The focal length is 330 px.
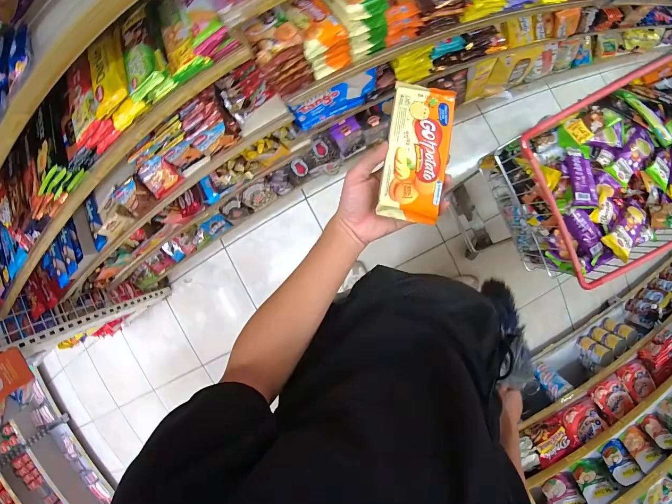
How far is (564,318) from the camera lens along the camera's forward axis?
1.132 meters

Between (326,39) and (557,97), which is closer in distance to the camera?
(326,39)

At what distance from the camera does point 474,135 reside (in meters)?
1.133

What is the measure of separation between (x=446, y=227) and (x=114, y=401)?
2.058 metres

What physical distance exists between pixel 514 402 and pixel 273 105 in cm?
76.9

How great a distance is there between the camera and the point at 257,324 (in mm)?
350

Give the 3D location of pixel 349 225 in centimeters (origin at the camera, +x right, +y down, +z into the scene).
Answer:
(1.6, -3.1, 38.3)

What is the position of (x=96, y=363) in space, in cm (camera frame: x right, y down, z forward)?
(-142.5, 60.4, 145.8)

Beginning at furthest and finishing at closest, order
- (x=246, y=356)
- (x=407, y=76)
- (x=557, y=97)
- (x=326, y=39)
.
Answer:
(x=557, y=97) > (x=407, y=76) > (x=326, y=39) > (x=246, y=356)

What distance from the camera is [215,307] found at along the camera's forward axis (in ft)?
4.294

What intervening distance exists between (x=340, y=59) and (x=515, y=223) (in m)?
0.510

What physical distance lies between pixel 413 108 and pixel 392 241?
0.869 meters

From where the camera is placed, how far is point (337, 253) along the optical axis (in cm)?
38.3

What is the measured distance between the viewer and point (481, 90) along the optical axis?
0.946 metres

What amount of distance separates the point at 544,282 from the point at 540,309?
0.418ft

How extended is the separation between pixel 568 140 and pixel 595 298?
3.192 feet

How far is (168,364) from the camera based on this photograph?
1.341 m

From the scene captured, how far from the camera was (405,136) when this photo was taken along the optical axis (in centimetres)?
33.7

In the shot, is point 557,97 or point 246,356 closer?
point 246,356

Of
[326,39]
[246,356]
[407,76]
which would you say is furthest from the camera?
[407,76]

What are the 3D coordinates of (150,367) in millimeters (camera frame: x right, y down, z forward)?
(-911, 533, 1334)

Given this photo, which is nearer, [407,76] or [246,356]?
[246,356]

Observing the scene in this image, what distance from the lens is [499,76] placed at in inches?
34.19
